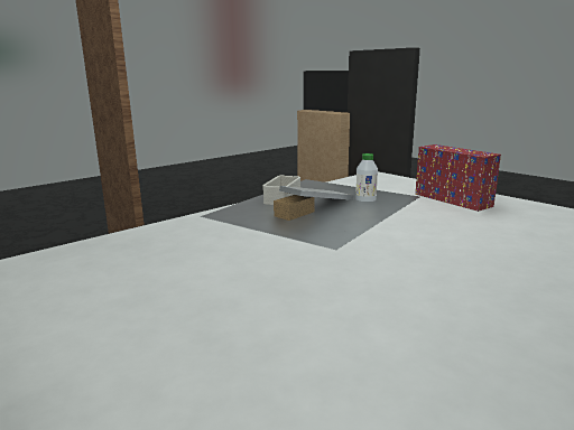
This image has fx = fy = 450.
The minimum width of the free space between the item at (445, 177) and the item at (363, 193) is 131 millimetres.
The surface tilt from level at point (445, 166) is 90°.
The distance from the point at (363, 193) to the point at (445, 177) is 223 millimetres.
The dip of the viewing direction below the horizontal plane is 18°.
